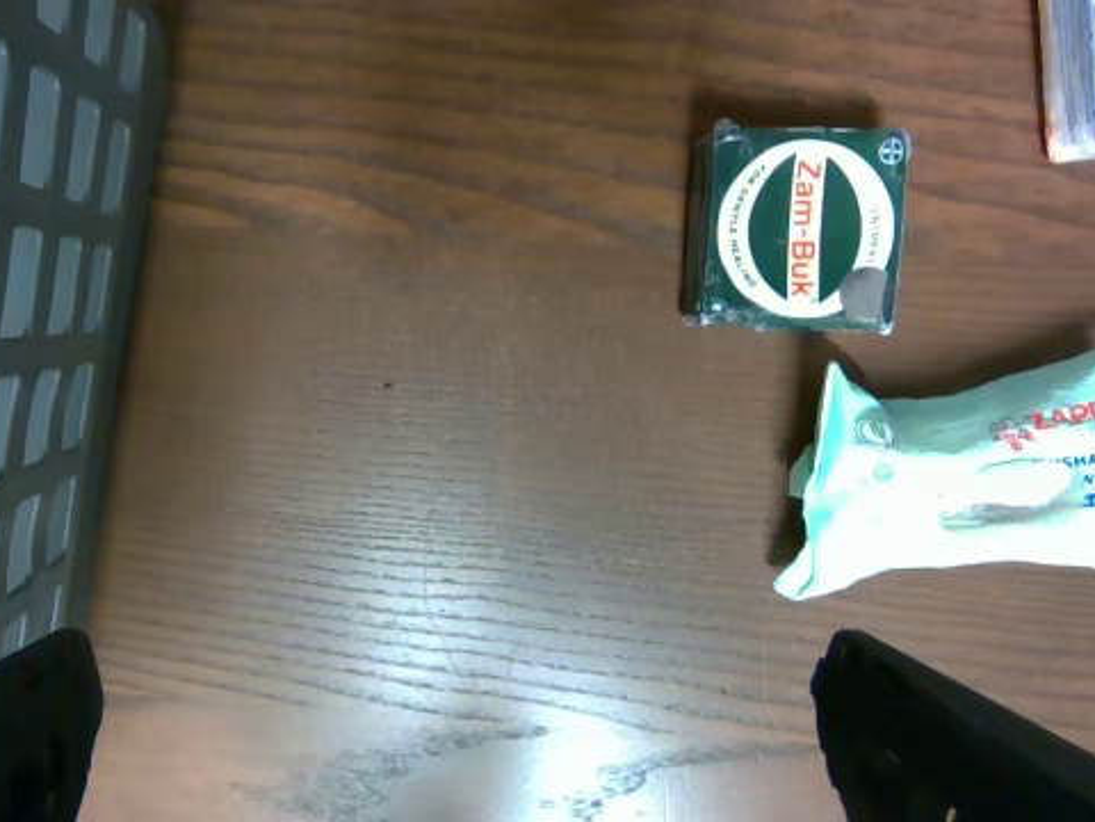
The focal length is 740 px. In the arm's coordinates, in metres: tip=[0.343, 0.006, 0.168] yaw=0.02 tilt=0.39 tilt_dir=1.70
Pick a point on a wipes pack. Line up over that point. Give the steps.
Wipes pack: pixel (1004, 471)
Where the gripper would land: (468, 470)
Offset right in the image ≈ 0.164 m
Offset up in the image ≈ 0.009 m
Image right, in the arm's axes = (cos(yaw), sin(yaw)) = (cos(0.02), sin(0.02)) = (1.000, 0.020)
Image up, in the arm's axes = (-sin(yaw), cos(yaw)) = (-0.020, 1.000)
Move = offset right · image right + offset up · image up = 0.164 · (1.000, 0.020) + 0.009 · (-0.020, 1.000) = (0.164, 0.012) m
New position = tip + move = (0.343, 0.006) + (0.164, 0.012) = (0.507, 0.018) m
Distance to move = √(0.164² + 0.012²) = 0.164 m
Lined up to begin with (within 0.02 m)? 0.164 ≥ 0.02, so no
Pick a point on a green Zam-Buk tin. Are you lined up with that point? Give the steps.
Green Zam-Buk tin: pixel (797, 213)
Where the gripper would land: (468, 470)
Offset right in the image ≈ 0.103 m
Offset up in the image ≈ 0.087 m
Image right, in the arm's axes = (cos(yaw), sin(yaw)) = (cos(0.02), sin(0.02)) = (1.000, 0.020)
Image up, in the arm's axes = (-sin(yaw), cos(yaw)) = (-0.020, 1.000)
Move = offset right · image right + offset up · image up = 0.103 · (1.000, 0.020) + 0.087 · (-0.020, 1.000) = (0.101, 0.089) m
New position = tip + move = (0.343, 0.006) + (0.101, 0.089) = (0.444, 0.095) m
Distance to move = √(0.101² + 0.089²) = 0.135 m
Lined up (within 0.02 m)? 0.135 ≥ 0.02, so no
